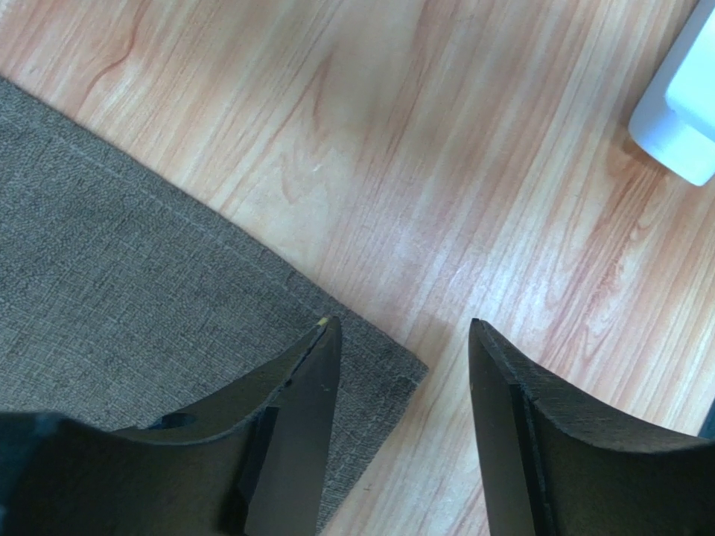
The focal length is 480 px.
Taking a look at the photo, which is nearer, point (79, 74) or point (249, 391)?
point (249, 391)

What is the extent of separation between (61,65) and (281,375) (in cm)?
14.5

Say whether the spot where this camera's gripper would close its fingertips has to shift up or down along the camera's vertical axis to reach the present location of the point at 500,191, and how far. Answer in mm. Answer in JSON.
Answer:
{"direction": "up", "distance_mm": 48}

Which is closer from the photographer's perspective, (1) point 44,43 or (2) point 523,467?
(2) point 523,467

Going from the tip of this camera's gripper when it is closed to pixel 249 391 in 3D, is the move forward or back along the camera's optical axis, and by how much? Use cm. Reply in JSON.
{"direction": "back", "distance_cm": 5.6}

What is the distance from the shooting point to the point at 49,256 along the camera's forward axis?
0.562 feet

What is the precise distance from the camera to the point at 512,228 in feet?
0.564

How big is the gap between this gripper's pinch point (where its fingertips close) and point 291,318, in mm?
43

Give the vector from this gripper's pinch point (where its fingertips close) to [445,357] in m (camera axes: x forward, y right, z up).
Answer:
(0.022, 0.017, -0.012)

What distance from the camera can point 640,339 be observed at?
170 mm

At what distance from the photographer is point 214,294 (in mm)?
171

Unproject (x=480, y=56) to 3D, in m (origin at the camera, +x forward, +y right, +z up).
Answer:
(0.175, 0.046, 0.078)

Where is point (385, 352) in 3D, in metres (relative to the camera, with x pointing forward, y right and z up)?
(0.170, 0.010, -0.030)

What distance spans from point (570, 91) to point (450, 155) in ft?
0.172

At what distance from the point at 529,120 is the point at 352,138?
6.5 centimetres

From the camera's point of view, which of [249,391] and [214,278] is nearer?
[249,391]

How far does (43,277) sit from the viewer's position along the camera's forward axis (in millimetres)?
171

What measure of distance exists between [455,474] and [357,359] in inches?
2.14

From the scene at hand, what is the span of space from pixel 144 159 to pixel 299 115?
55mm

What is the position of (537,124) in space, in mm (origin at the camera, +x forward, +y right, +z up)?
(173, 67, 53)

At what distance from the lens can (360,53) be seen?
0.573 ft

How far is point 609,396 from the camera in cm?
16.9

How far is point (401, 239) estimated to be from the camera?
0.563 feet

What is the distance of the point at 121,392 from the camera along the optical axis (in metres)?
0.169

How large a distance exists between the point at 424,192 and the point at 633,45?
100 mm
